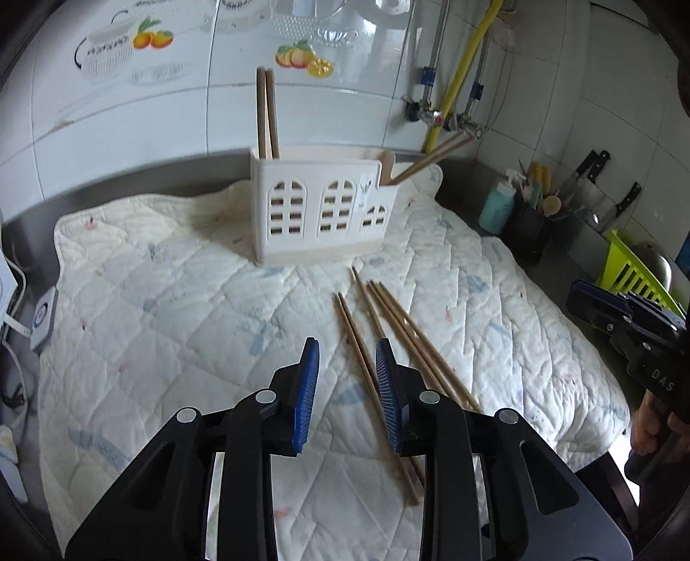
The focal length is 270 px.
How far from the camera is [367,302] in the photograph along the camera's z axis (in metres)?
0.31

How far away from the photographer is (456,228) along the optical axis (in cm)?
50.9

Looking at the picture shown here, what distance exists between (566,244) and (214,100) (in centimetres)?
94.2

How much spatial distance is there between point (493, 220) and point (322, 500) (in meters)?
0.61

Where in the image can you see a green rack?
(634, 271)

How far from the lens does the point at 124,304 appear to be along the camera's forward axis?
238 millimetres

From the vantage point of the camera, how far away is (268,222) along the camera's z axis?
0.29m

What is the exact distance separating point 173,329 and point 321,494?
0.21 meters

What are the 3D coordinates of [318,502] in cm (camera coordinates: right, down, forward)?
(-2.1, 16.8, 14.7)

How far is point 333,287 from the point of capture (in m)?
0.33

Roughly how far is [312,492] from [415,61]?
2.105 feet

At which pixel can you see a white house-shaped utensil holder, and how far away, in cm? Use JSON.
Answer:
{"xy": [324, 212], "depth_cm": 31.0}

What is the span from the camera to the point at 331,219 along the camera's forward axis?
32.2 cm

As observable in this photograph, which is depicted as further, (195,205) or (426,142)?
(426,142)

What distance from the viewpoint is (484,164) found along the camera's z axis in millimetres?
608

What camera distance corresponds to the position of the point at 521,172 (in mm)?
518

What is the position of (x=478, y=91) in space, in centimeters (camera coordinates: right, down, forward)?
(28.3, -40.6, 41.8)

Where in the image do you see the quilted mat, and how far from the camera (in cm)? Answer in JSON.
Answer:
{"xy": [172, 302], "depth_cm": 25.9}

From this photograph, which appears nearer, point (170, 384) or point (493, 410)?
point (170, 384)
